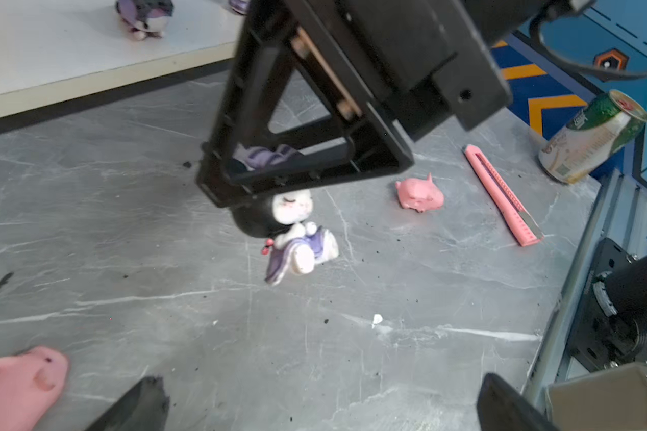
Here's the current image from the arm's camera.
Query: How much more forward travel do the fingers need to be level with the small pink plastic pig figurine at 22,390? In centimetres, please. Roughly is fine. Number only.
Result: 5
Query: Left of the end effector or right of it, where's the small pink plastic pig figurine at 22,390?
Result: left
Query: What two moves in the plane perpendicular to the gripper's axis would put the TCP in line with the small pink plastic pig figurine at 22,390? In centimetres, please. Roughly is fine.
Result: 15 to the left; 7 down
